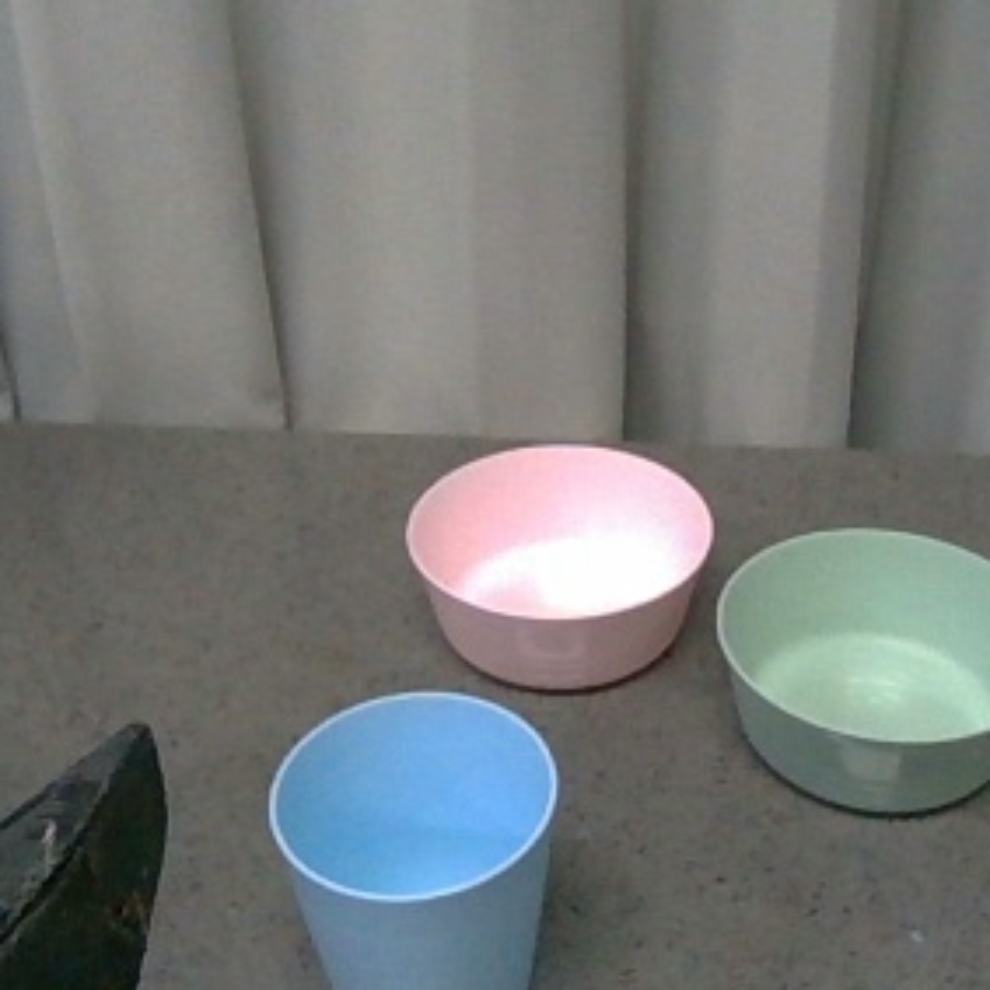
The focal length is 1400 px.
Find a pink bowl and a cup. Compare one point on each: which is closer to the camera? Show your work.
Pink bowl: pixel (557, 554), depth: about 60.7 cm
Cup: pixel (418, 802), depth: about 41.8 cm
Compare the depths: 41.8 < 60.7
Closer: cup
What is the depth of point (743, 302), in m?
0.679
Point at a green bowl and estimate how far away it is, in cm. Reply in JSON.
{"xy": [890, 659], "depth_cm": 54.5}
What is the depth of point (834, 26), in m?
0.587
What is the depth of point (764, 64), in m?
0.609
